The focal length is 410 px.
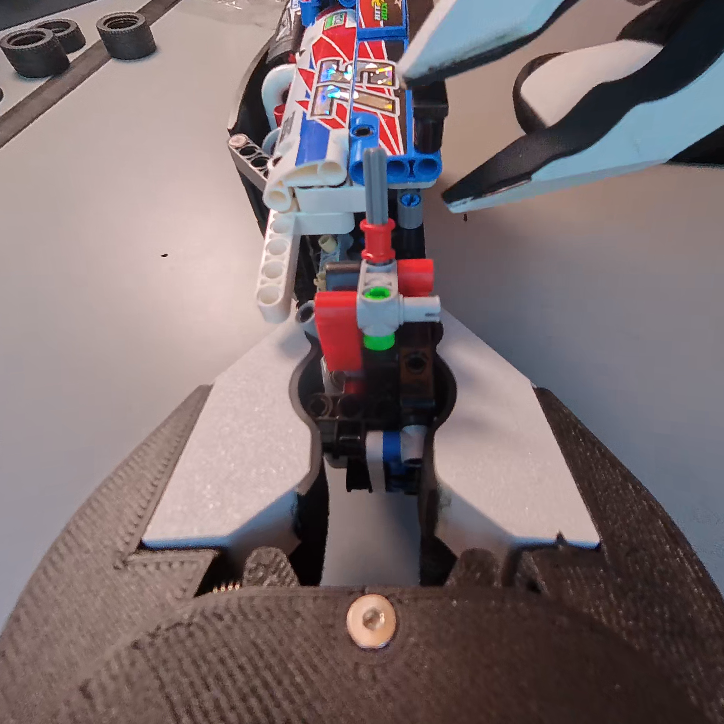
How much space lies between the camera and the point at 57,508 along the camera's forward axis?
0.560 feet

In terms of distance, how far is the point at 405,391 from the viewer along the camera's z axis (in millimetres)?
92

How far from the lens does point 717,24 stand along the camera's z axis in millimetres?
94

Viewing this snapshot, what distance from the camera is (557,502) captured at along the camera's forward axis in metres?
0.069

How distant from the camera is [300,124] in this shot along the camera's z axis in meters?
0.103

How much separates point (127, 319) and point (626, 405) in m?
0.253

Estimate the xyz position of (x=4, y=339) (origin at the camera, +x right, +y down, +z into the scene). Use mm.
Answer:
(-181, -12, 213)

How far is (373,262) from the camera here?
0.290ft

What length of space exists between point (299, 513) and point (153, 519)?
0.023m

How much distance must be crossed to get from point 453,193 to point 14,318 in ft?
0.776

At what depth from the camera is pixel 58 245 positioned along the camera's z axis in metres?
0.247

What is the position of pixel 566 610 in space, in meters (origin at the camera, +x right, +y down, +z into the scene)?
(0.026, 0.032, 0.053)

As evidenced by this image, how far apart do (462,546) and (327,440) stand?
0.037 metres

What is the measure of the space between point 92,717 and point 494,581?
0.049m

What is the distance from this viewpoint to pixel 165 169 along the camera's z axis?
28.4 centimetres

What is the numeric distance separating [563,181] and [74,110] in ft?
1.274

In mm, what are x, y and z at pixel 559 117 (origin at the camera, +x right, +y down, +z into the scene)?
(58, -72, 114)

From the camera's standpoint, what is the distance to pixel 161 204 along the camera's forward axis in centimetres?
26.5
